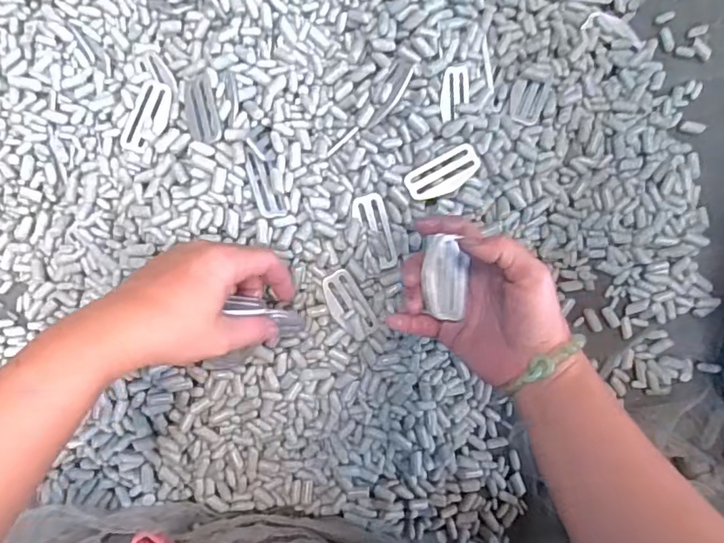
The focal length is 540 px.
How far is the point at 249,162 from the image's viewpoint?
1.331ft

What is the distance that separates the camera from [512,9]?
47.0cm

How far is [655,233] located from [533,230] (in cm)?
10.5

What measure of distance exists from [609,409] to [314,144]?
27.8 cm

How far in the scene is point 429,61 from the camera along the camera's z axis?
1.393 feet

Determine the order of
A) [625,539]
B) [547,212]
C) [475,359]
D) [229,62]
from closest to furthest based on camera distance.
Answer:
1. [625,539]
2. [475,359]
3. [229,62]
4. [547,212]

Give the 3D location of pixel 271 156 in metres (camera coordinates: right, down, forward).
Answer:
(-0.069, -0.088, 0.412)

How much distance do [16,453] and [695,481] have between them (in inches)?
19.86

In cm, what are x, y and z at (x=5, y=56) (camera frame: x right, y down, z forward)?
(-28.6, -17.2, 42.6)

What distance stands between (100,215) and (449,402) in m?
0.33

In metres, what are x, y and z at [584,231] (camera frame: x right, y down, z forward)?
(0.193, -0.035, 0.474)

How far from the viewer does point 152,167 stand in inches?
16.29

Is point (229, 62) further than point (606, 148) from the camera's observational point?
No

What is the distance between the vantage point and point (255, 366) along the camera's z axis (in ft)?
1.39

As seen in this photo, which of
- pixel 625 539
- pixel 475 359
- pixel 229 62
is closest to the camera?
pixel 625 539

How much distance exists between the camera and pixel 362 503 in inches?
18.12

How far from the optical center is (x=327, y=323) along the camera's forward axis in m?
0.43

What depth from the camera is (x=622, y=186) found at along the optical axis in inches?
18.47

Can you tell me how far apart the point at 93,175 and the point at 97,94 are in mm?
68

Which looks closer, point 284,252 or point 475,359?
point 475,359

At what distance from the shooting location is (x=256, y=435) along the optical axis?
44.3 centimetres

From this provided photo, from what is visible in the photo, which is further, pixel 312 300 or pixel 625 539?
pixel 312 300

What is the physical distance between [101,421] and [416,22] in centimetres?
40.4
